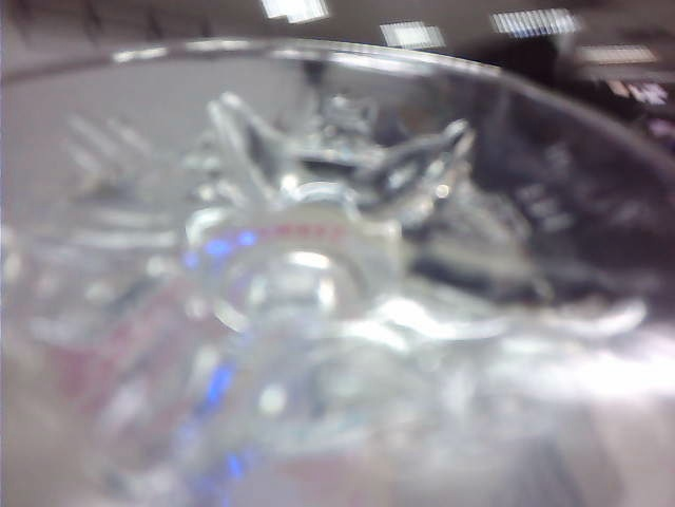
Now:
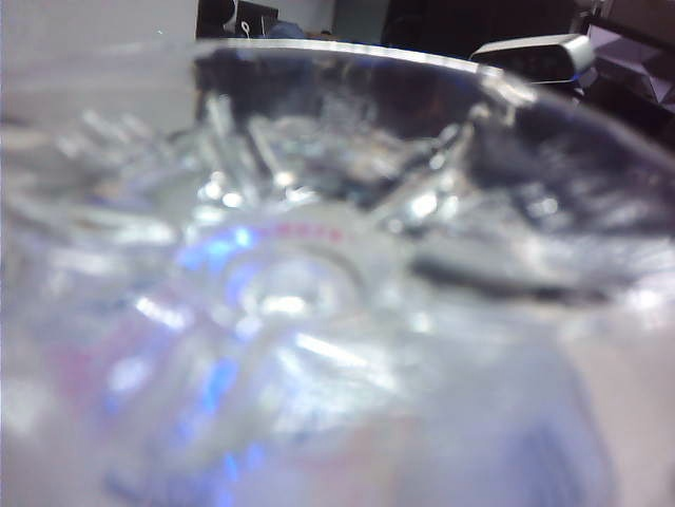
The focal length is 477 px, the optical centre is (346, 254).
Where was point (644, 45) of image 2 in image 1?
out of view
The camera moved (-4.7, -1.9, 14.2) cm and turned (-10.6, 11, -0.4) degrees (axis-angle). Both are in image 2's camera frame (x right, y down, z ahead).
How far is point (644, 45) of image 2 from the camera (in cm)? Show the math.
Same point in image 1: out of view, so can't triangulate
Estimated depth: about 120.7 cm
